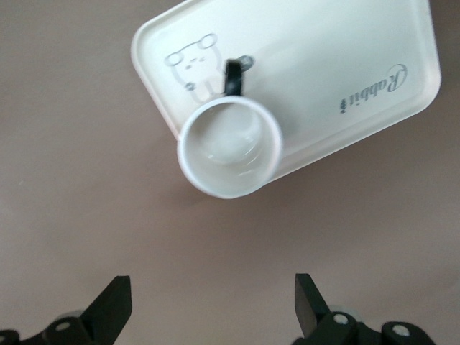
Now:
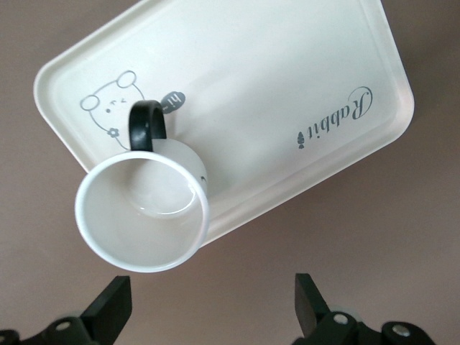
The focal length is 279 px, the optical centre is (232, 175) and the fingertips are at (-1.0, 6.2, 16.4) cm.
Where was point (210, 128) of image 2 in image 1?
[271, 89]
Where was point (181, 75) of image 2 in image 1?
[254, 41]
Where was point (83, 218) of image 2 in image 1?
[184, 152]
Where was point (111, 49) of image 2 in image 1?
[198, 14]
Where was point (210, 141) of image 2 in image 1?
[270, 100]
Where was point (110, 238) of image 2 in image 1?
[200, 170]
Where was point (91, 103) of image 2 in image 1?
[175, 59]
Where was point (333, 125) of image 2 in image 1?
[371, 95]
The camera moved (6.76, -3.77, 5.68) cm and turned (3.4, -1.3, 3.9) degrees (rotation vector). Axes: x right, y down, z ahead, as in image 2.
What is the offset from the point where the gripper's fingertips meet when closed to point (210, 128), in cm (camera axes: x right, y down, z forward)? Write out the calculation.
Match in image 1: (271, 89)
Lens distortion: small
With the camera's turn undone = (271, 89) rotated by (-3.4, 1.3, -3.9) degrees = (271, 104)
Parallax in x = 271 - 210 = 61 px
Pixels from centre = 271 - 232 = 39 px
Depth = (focal length * move right - pixels from centre * move ahead) / parallax = (279 * 6.76 - 39 * 5.68) / 61 = (1886.04 - 221.52) / 61 = 1664.52 / 61 = 27.3 cm
Right of the camera = (x - centre x) * depth / focal length = (210 - 232) * 27.3 / 279 = -2.2 cm
Down from the camera = (y - centre y) * depth / focal length = (128 - 175) * 27.3 / 279 = -4.6 cm
From the fingertips = (right, down, depth) - fingertips = (-2.2, -4.6, 27.3) - (-1.0, 6.2, 16.4) = (-1.2, -10.8, 10.9) cm
Between the fingers? no
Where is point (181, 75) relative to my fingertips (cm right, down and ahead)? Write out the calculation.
Match in image 1: (254, 41)
Lens distortion: small
With the camera's turn undone = (254, 41) rotated by (-3.4, 1.3, -3.9) degrees = (251, 59)
Parallax in x = 251 - 181 = 70 px
Pixels from centre = 251 - 232 = 19 px
Depth = (focal length * move right - pixels from centre * move ahead) / parallax = (279 * 6.76 - 19 * 5.68) / 70 = (1886.04 - 107.92) / 70 = 1778.12 / 70 = 25.4 cm
Right of the camera = (x - centre x) * depth / focal length = (181 - 232) * 25.4 / 279 = -4.6 cm
Down from the camera = (y - centre y) * depth / focal length = (75 - 175) * 25.4 / 279 = -9.1 cm
From the fingertips = (right, down, depth) - fingertips = (-4.6, -9.1, 25.4) - (-1.0, 6.2, 16.4) = (-3.6, -15.3, 9.0) cm
Between the fingers? no
